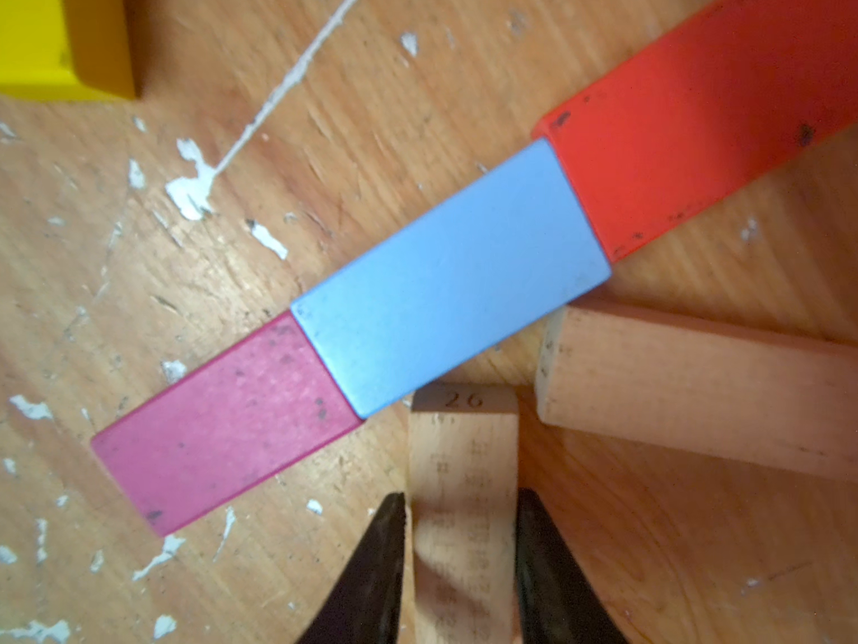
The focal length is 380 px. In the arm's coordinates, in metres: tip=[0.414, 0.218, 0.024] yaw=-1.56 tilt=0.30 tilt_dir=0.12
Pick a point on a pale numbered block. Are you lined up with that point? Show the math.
Pale numbered block: pixel (465, 449)
Where the gripper would land: (463, 514)
Error right in the picture ≈ 0.000 m
Error up in the picture ≈ 0.022 m
Picture right, in the arm's axes = (cos(yaw), sin(yaw)) = (cos(-1.56), sin(-1.56)) = (0.011, -1.000)
Picture up, in the arm's axes = (-sin(yaw), cos(yaw)) = (1.000, 0.011)
Move = error right * picture right + error up * picture up = 0.000 * (0.011, -1.000) + 0.022 * (1.000, 0.011) = (0.022, 0.000) m
Goal = tip + move = (0.414, 0.218) + (0.022, 0.000) = (0.436, 0.218) m
Length of the move = sqrt(0.022^2 + 0.000^2) = 0.022 m
Lined up (within 0.02 m)? 0.022 >= 0.02, so no
